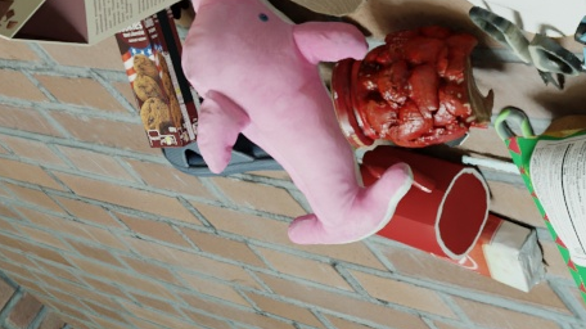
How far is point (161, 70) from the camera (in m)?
1.05
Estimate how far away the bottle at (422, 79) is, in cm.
89.0
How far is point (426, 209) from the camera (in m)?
1.02
